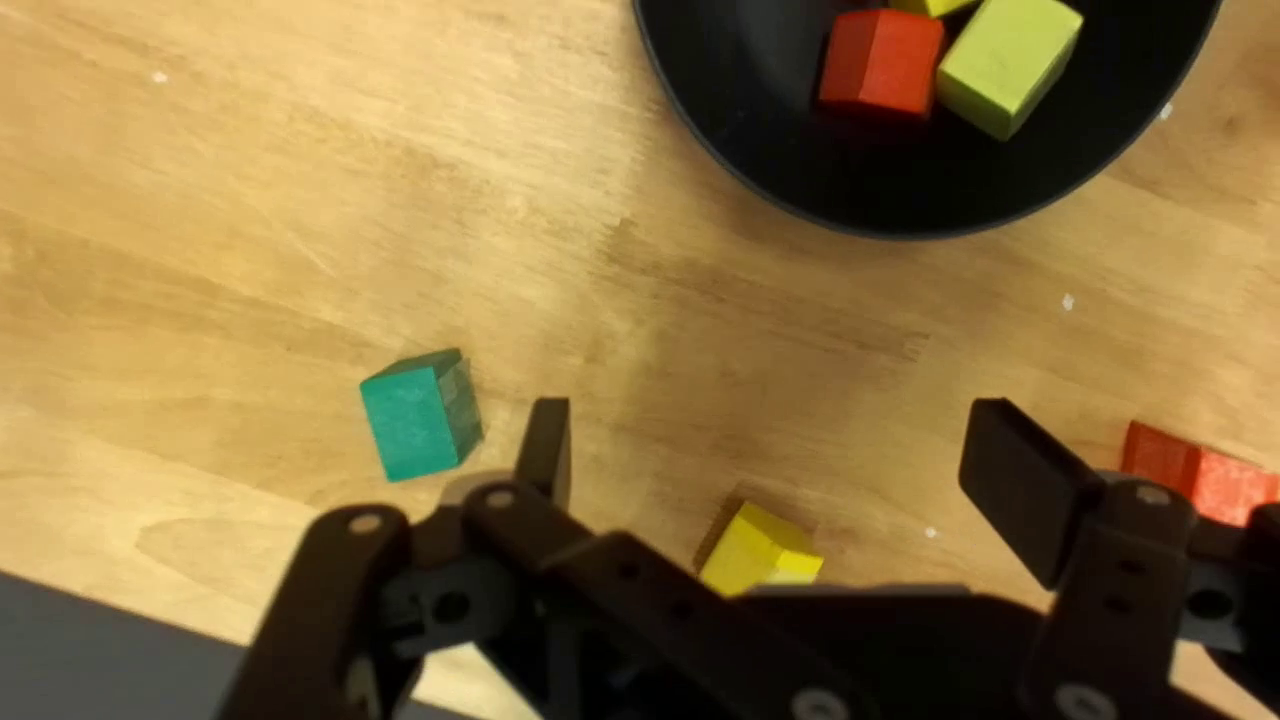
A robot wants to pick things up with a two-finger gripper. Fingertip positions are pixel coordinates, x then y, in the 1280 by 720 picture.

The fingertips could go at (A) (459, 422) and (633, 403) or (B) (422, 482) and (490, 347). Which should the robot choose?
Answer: B

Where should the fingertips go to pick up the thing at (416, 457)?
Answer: [[403, 507], [459, 294]]

